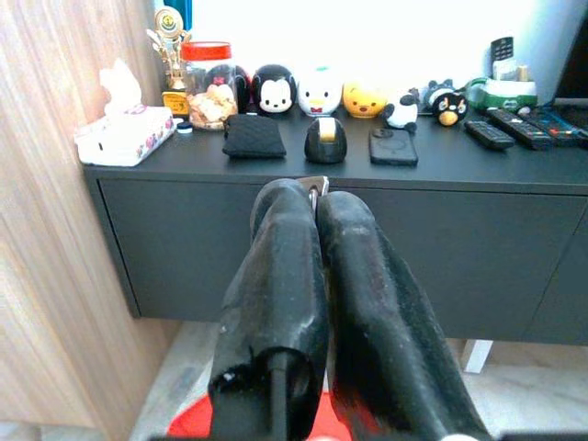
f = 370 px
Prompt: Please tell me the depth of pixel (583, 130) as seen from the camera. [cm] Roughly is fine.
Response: 71 cm

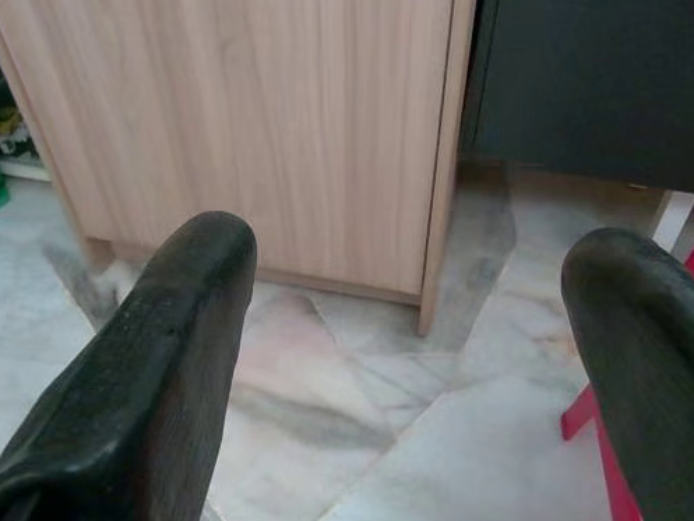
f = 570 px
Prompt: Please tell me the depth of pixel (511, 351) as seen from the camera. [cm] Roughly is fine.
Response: 88 cm

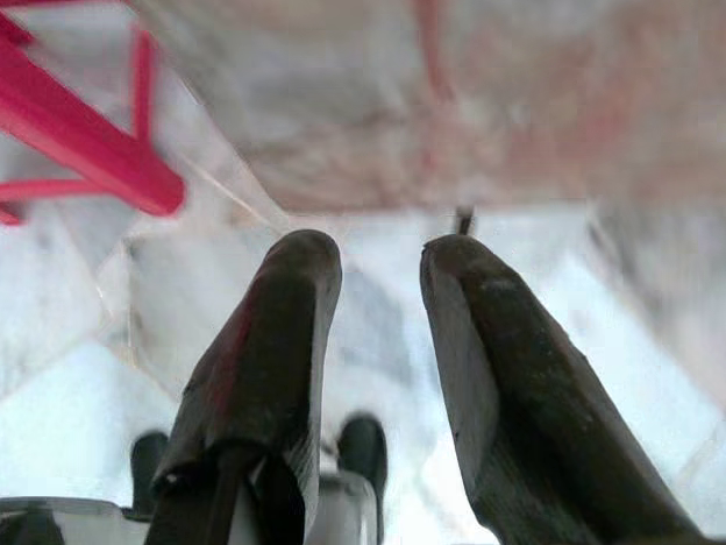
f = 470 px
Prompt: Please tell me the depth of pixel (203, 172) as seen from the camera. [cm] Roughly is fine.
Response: 81 cm

